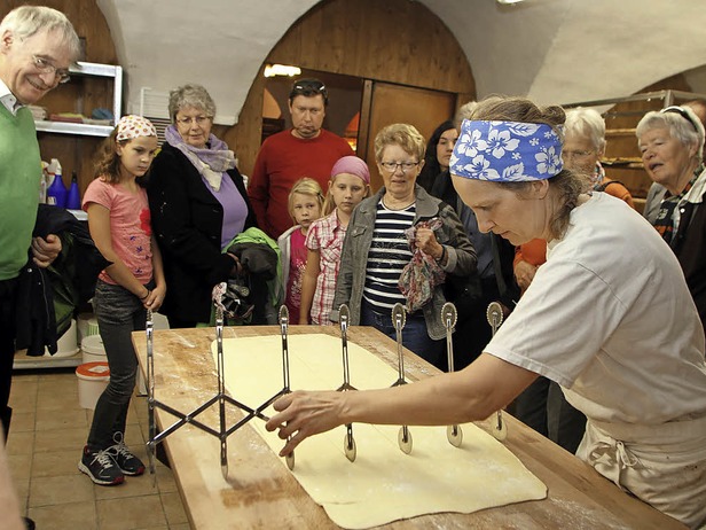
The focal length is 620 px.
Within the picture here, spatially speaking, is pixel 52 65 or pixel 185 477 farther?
pixel 52 65

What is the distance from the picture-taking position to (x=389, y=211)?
257cm

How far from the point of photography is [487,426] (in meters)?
1.60

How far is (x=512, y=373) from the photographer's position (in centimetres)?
112

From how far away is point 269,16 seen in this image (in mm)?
4051

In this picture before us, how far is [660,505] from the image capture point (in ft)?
4.15

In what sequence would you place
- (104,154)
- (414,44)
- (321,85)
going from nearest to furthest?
1. (104,154)
2. (321,85)
3. (414,44)

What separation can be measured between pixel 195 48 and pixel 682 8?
3.19m

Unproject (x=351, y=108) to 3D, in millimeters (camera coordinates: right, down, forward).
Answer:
(-15, -1358, 5391)

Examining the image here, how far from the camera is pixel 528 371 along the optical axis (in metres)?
1.11

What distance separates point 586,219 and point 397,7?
4362mm

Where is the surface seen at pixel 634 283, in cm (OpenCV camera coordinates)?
(50, 3, 111)

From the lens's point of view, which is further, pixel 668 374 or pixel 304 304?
pixel 304 304

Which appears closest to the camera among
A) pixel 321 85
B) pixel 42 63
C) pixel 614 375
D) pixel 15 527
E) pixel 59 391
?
pixel 15 527

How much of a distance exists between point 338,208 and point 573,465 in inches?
66.8

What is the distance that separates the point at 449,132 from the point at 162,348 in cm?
188

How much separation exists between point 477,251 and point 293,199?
0.93 meters

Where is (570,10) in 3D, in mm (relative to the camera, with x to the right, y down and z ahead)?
(1479, -1729, 4242)

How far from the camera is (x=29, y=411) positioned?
138 inches

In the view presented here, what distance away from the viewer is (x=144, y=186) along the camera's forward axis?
2.74 metres

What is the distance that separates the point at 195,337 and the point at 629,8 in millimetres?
3668

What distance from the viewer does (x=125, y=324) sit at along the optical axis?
104 inches

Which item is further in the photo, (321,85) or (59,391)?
(59,391)
